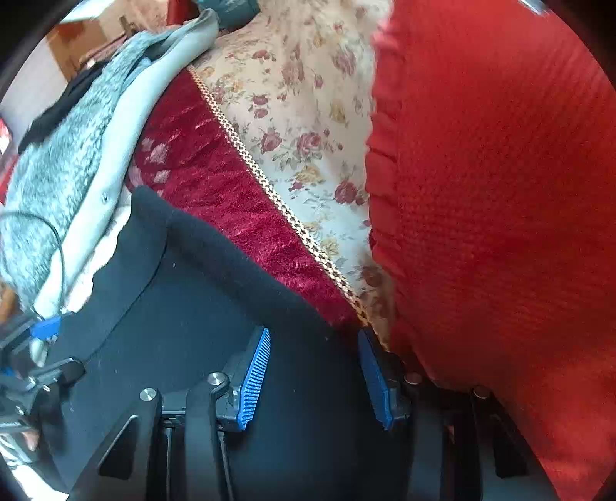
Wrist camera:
Which would the camera see as farther away: point column 362, row 318 or the dark red blanket at column 216, row 185?
=> The dark red blanket at column 216, row 185
I'd like to know the distance between point column 187, row 375 and point column 184, row 397. [centimetres]
=> Approx. 5.2 centimetres
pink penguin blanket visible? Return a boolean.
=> False
Find a red cushion and give the pixel.
=> column 501, row 212
